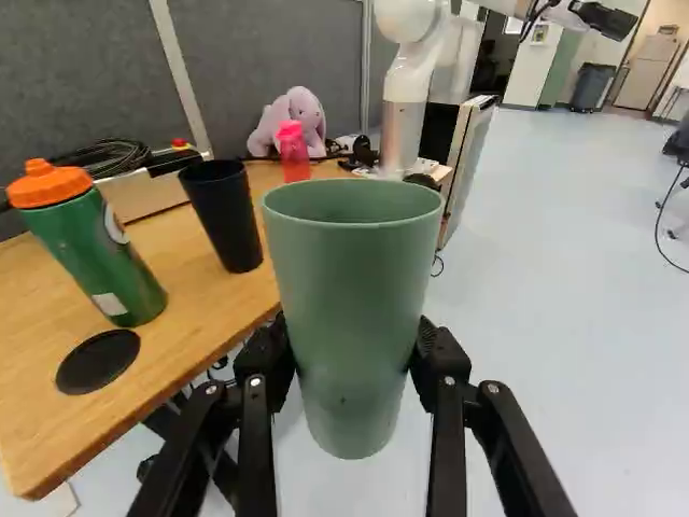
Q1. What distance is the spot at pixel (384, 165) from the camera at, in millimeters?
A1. 759 millimeters

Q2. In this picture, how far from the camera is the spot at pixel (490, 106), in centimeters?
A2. 127.7 centimeters

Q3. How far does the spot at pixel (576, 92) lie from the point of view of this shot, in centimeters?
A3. 535.4 centimeters

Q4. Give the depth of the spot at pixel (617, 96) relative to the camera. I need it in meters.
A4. 5.647 meters

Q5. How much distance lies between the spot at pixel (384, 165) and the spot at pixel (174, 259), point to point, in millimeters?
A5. 585 millimeters

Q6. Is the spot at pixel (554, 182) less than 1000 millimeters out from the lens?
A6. no

